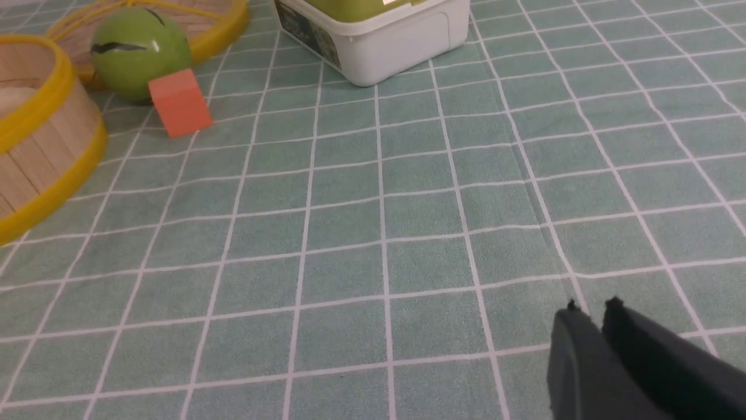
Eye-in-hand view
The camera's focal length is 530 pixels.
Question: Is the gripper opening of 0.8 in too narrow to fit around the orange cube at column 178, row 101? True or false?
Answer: True.

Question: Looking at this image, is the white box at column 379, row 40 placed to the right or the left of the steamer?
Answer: right

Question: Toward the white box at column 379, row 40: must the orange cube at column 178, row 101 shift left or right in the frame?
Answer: right

